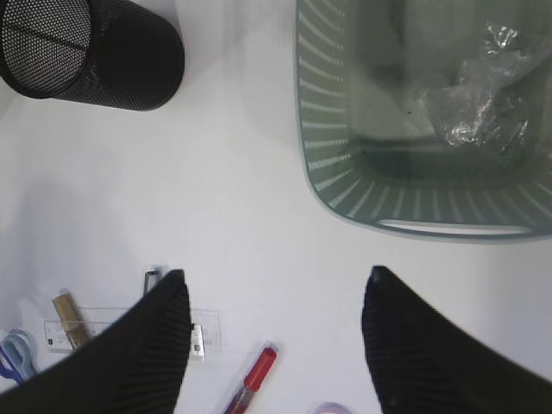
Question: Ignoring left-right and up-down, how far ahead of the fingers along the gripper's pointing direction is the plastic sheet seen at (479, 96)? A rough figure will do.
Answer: Around 14 centimetres.

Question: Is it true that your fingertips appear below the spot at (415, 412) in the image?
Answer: No.

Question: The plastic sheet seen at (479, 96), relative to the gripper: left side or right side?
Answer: Right.

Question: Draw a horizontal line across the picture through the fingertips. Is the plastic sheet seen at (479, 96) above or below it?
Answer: Above.

